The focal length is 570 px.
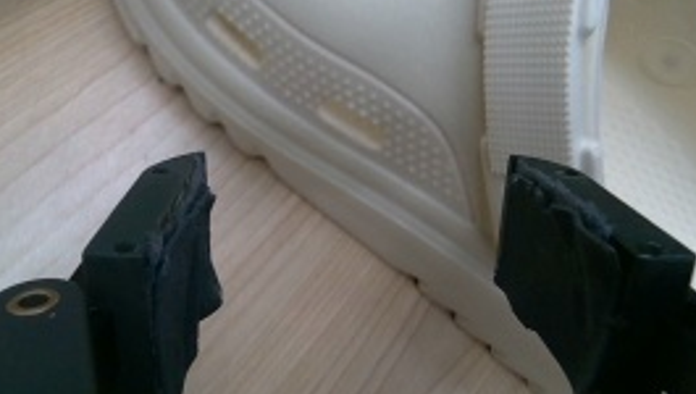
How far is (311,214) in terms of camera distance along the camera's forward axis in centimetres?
17.3

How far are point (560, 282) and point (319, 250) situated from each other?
0.09m

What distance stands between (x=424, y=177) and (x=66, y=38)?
11.2cm

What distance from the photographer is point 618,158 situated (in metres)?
0.18

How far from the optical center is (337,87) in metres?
0.14

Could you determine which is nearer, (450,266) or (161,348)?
(161,348)

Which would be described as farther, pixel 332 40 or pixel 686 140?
pixel 686 140

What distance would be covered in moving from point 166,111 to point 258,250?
5.0cm

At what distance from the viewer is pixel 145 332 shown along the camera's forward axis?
2.84 inches

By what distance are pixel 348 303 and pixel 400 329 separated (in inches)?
0.71

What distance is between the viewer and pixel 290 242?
16.9 cm

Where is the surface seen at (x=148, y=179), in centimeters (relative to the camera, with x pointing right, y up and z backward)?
(-3.3, 0.3, -9.2)

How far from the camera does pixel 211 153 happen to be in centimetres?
16.7

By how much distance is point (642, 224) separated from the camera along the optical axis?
81 millimetres

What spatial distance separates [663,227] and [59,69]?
18.5 cm

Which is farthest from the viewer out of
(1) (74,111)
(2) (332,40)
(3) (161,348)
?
(1) (74,111)

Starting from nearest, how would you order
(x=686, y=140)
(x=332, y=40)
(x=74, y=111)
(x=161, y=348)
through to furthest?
1. (x=161, y=348)
2. (x=332, y=40)
3. (x=74, y=111)
4. (x=686, y=140)

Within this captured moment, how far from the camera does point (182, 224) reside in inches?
3.28

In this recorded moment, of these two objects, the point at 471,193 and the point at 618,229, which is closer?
the point at 618,229

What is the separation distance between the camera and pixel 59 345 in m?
0.06

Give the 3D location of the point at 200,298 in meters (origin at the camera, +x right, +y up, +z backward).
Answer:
(-0.025, -0.017, -0.095)

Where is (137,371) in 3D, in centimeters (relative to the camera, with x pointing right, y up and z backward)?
(-2.8, -2.3, -7.4)

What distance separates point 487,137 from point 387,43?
31 millimetres
